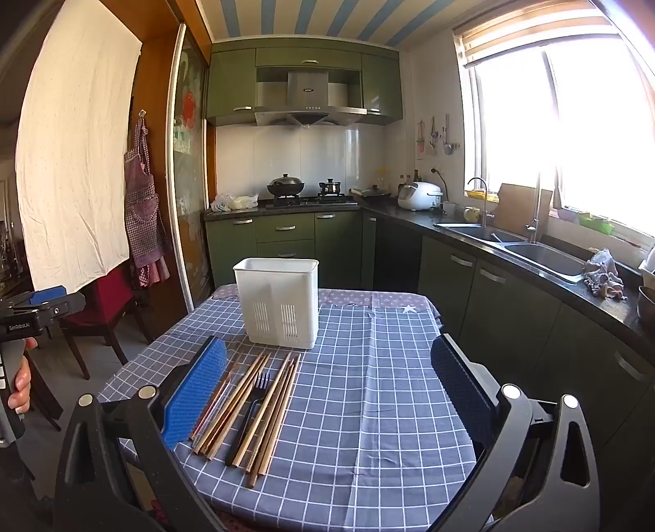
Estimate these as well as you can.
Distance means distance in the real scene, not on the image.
What's the spatial distance between point x=432, y=149 and point x=241, y=145? 1.72 m.
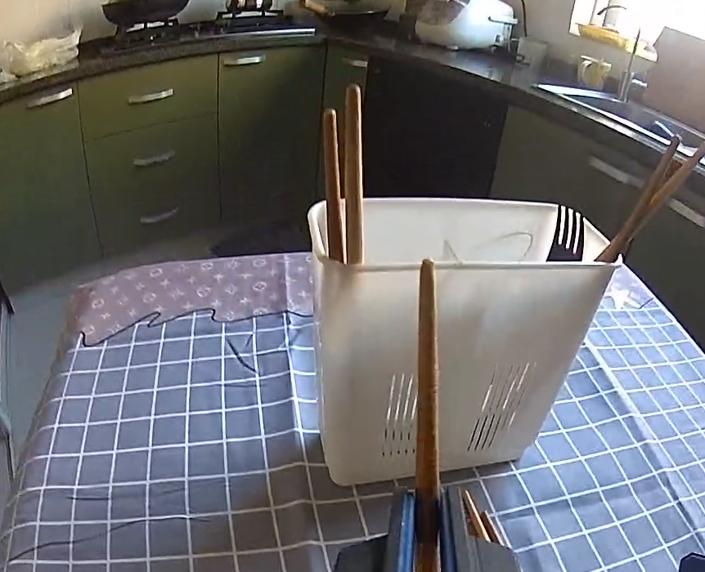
What's the spatial distance between point x=404, y=232 and point x=293, y=176? 1.76 m.
